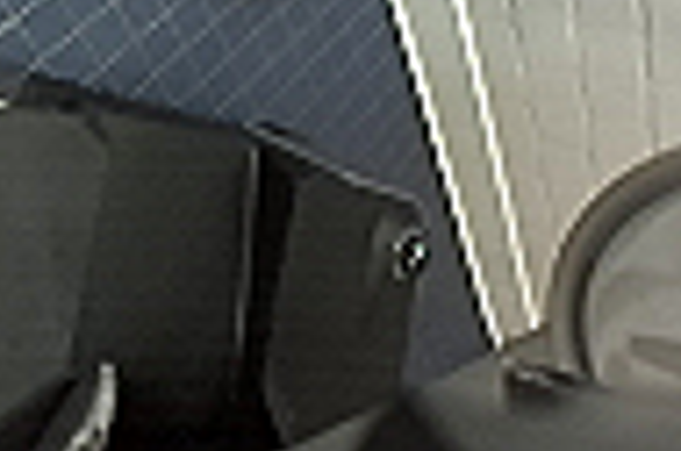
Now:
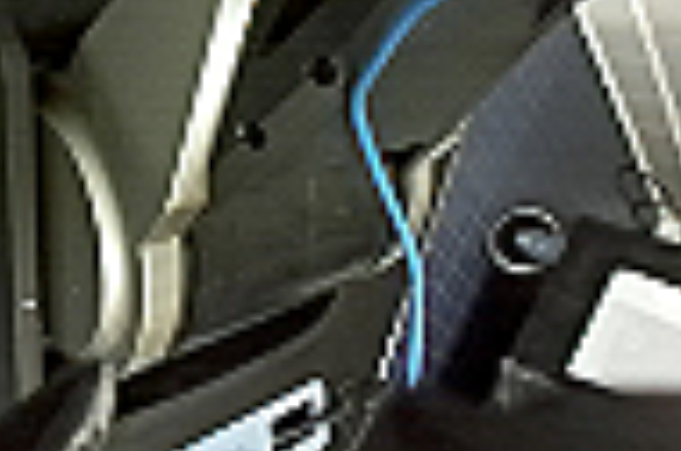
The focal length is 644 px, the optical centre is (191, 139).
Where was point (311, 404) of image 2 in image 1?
out of view
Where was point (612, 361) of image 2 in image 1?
out of view
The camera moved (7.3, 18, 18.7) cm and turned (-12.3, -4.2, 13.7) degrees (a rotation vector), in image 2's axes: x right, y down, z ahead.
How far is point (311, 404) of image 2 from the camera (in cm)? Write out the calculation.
In image 1: out of view, so can't triangulate
Depth ≈ 42.4 cm
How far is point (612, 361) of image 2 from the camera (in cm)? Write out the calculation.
In image 1: out of view, so can't triangulate
Depth ≈ 103.9 cm
